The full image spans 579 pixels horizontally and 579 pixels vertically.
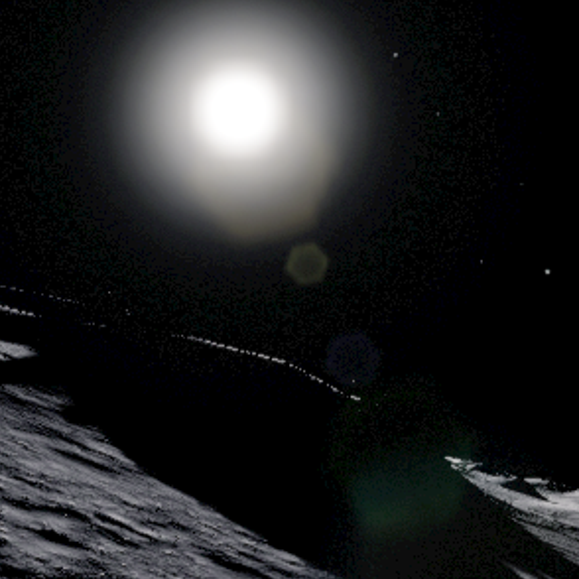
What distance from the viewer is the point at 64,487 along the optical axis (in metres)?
9.12

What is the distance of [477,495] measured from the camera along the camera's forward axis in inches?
1304

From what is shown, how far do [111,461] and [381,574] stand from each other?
17.3ft

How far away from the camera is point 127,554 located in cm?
736

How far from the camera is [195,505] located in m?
10.8

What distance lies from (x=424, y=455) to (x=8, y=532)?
97.7ft

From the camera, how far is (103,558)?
6.98 meters

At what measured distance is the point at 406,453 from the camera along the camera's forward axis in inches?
1259

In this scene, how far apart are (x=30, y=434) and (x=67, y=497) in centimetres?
337

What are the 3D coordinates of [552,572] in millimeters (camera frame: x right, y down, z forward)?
(7883, 8508, 18030)

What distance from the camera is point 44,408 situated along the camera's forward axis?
14.6m

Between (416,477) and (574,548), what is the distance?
7910mm

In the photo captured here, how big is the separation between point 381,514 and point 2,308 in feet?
101

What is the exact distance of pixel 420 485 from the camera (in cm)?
2811

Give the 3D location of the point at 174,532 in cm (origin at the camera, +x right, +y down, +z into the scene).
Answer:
(-158, 346, 885)

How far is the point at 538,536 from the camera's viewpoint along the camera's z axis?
27.4 m

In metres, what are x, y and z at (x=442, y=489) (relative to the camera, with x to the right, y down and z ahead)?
(7.32, 9.60, 29.06)
